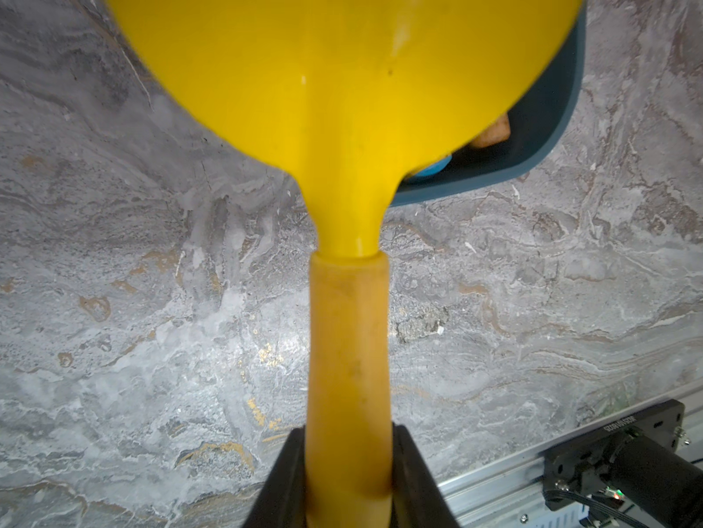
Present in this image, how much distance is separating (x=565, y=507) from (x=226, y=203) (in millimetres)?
459

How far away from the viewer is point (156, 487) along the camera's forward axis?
19.1 cm

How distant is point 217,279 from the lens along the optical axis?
179mm

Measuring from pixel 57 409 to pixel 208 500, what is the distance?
11.0 cm

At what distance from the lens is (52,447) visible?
6.63 inches

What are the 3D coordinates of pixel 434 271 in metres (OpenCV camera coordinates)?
(0.062, 0.006, 0.223)

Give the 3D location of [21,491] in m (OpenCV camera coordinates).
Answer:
(-0.195, 0.125, 0.168)

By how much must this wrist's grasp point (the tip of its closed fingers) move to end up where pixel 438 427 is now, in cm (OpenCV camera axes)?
(7.6, 8.0, 16.0)

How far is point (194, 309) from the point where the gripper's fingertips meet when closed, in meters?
0.129

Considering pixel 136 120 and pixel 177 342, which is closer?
pixel 136 120

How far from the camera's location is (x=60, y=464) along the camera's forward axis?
0.171 meters

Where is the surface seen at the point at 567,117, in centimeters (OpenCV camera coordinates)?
(10.9, -6.9, 15.2)

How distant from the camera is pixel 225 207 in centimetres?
17.3

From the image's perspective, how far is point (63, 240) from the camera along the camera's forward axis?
15.3 centimetres

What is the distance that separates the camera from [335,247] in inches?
2.71

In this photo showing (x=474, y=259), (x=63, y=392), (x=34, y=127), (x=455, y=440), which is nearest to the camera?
(x=34, y=127)

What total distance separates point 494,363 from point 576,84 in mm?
199

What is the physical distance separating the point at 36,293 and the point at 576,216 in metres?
0.376

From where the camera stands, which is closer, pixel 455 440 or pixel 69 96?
pixel 69 96

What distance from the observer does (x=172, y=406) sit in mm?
184

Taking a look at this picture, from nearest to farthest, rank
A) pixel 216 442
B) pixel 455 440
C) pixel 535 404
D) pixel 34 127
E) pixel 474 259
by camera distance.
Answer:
pixel 34 127
pixel 216 442
pixel 474 259
pixel 455 440
pixel 535 404

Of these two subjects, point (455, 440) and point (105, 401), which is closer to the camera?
point (105, 401)

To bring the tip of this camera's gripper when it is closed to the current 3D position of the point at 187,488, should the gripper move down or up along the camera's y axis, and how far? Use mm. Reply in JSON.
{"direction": "down", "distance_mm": 91}

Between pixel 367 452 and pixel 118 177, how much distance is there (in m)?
0.175

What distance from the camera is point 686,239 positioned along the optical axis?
0.993ft

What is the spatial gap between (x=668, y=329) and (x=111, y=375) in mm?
510

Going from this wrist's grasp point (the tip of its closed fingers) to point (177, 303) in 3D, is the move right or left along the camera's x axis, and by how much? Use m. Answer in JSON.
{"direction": "left", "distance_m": 0.103}
